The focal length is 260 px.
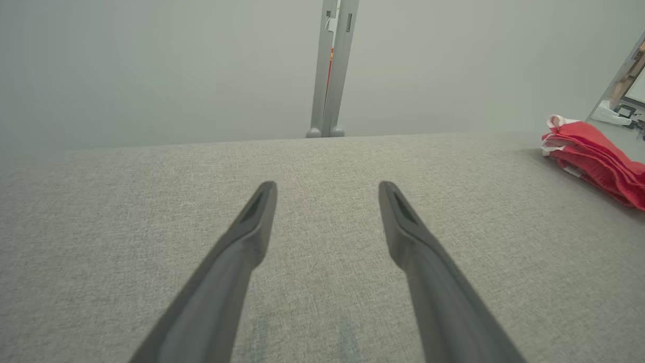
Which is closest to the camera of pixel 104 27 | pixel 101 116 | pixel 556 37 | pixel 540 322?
pixel 540 322

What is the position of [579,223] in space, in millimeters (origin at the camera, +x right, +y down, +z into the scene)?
(263, 43, 257)

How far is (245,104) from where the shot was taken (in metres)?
0.567

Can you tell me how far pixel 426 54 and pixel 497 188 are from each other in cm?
47.6

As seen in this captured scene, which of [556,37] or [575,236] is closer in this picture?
[575,236]

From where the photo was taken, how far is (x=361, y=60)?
23.33 inches

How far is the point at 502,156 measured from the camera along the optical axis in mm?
369

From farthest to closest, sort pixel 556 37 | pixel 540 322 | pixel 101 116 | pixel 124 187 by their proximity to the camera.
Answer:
pixel 556 37 → pixel 101 116 → pixel 124 187 → pixel 540 322

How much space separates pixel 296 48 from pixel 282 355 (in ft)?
1.789

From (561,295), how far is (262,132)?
22.77 inches

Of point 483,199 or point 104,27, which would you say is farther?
point 104,27

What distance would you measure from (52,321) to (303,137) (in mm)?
578

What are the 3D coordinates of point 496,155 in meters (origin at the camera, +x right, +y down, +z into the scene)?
(0.249, -0.037, 0.366)

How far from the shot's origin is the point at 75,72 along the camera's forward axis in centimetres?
43.1

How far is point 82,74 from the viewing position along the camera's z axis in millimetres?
437

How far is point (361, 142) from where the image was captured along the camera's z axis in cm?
36.2

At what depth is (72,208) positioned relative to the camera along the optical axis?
0.192 metres

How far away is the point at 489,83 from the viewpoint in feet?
2.426

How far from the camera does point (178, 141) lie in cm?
56.8

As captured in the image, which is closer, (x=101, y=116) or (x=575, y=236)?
(x=575, y=236)

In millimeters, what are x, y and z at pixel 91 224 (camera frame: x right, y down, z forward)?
(-172, 32, 182)

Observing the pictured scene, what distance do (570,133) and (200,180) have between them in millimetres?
465

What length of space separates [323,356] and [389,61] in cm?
63.5
